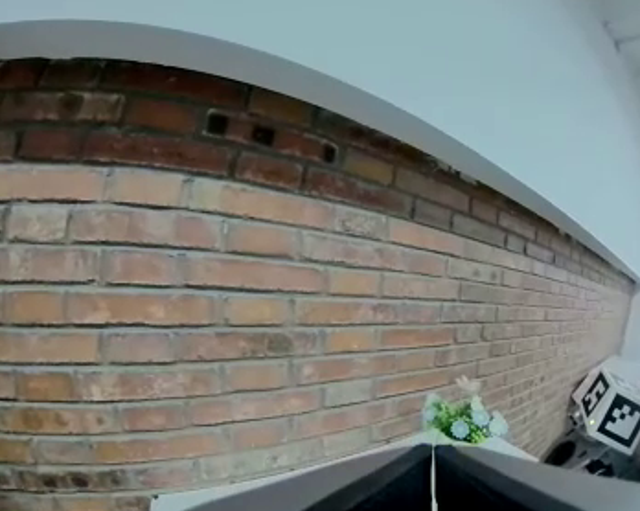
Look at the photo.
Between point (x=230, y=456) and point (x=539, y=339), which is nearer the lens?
point (x=230, y=456)
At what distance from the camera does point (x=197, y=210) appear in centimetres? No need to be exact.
46
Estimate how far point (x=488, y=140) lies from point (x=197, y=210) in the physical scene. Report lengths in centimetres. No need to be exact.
54
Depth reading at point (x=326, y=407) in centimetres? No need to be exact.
52
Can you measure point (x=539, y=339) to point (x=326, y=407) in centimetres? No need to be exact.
90
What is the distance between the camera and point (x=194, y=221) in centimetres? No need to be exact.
46
